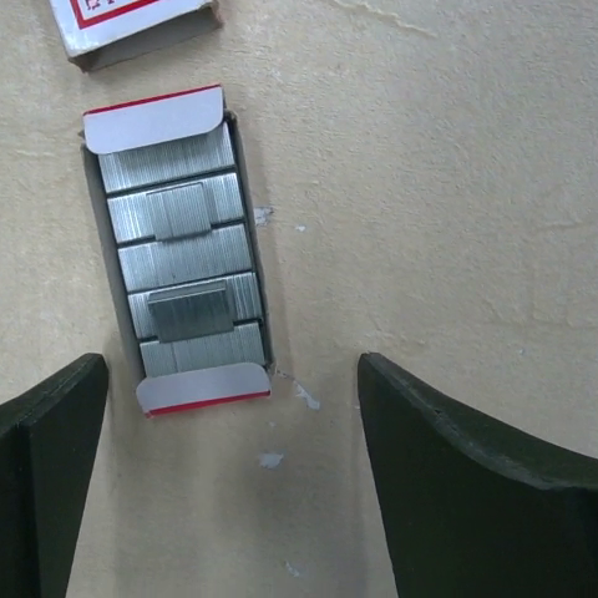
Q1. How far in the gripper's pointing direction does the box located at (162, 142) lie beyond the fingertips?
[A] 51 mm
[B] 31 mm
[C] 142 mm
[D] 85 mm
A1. B

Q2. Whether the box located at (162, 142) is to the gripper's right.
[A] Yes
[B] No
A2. B

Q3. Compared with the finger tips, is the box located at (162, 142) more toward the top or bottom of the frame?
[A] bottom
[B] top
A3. B

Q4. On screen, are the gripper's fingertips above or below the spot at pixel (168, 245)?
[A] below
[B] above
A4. A

